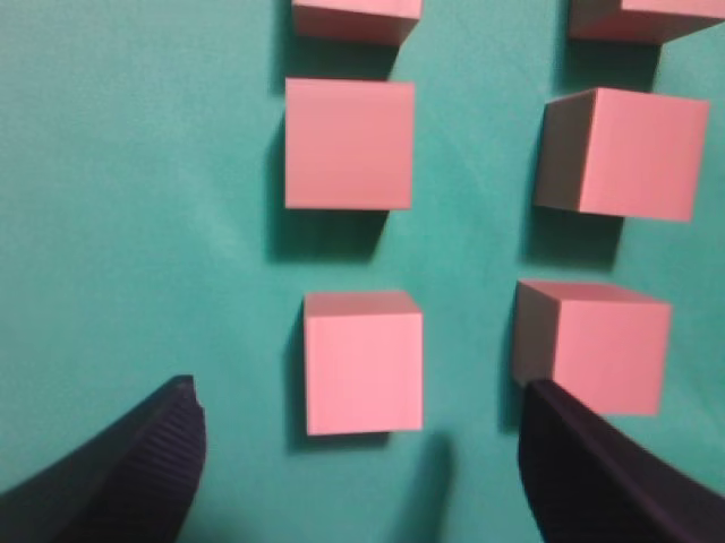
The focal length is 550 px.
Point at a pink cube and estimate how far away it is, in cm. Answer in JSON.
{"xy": [364, 336], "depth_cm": 14.1}
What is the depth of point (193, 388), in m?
0.109
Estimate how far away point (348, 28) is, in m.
0.146
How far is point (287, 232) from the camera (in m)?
0.163
